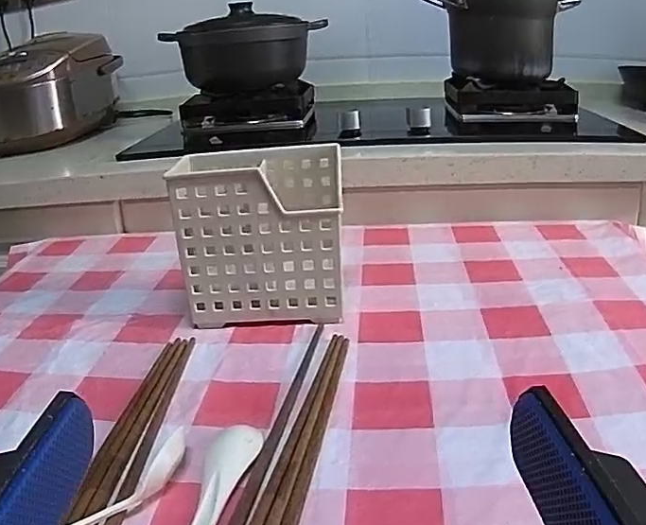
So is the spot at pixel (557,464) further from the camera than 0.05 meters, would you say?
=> yep
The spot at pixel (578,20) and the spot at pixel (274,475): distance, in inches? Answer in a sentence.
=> As the crow flies, the spot at pixel (578,20) to the spot at pixel (274,475) is 48.7 inches.
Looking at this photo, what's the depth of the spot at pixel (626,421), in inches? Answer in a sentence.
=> The distance from the camera to the spot at pixel (626,421) is 14.0 inches.
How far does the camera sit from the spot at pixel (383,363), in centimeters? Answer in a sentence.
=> The camera sees the spot at pixel (383,363) at a depth of 45.8 centimeters.
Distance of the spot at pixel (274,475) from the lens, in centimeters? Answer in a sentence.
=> In camera coordinates, the spot at pixel (274,475) has a depth of 34.0 centimeters.
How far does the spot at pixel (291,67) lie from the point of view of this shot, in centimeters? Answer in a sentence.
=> From the viewpoint of this photo, the spot at pixel (291,67) is 95.4 centimeters away.
